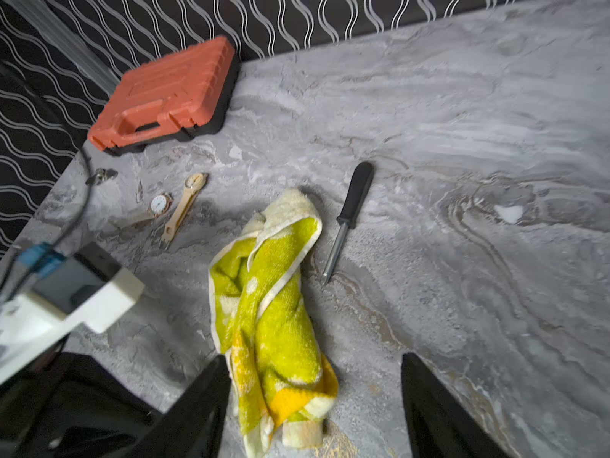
the yellow towel @ (278,317) → pixel (302,341) length = 3 cm.
farther item, pixel (591,426) vs pixel (246,233) = Pixel (246,233).
3D distance between pixel (323,266) and pixel (166,86) = 42 cm.
depth order pixel (46,154) vs the yellow towel @ (278,317) - farther = Pixel (46,154).
pixel (302,341) depth estimate = 22 cm.
pixel (166,86) vs pixel (323,266) depth delta = 18 cm.
